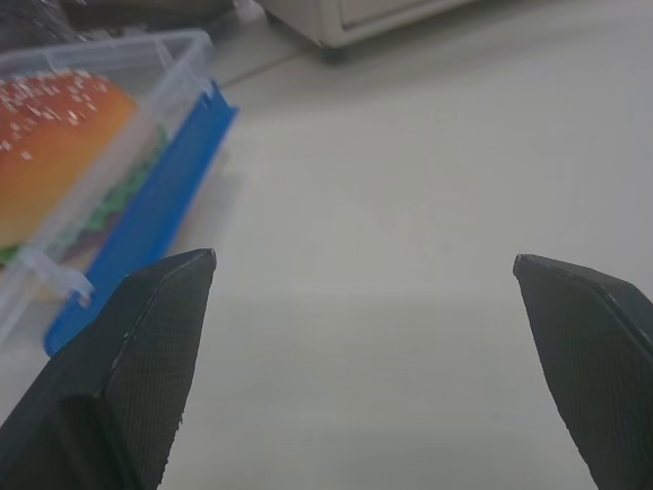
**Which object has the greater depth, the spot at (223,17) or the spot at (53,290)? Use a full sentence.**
Looking at the spot at (223,17) and the spot at (53,290), the one further back is the spot at (223,17).

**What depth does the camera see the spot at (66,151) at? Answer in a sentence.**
The distance between the camera and the spot at (66,151) comes out to 6.7 in.

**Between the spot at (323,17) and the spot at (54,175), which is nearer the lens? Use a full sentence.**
Of the spot at (54,175) and the spot at (323,17), the shallower in depth is the spot at (54,175).

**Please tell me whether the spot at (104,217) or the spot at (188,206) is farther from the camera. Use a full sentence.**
Of the spot at (104,217) and the spot at (188,206), the more remote from the camera is the spot at (188,206).

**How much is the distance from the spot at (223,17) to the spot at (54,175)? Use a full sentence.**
As the crow flies, the spot at (223,17) to the spot at (54,175) is 9.1 in.

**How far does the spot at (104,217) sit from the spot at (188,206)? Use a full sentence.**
A string stretched from the spot at (188,206) to the spot at (104,217) would measure 1.5 in.

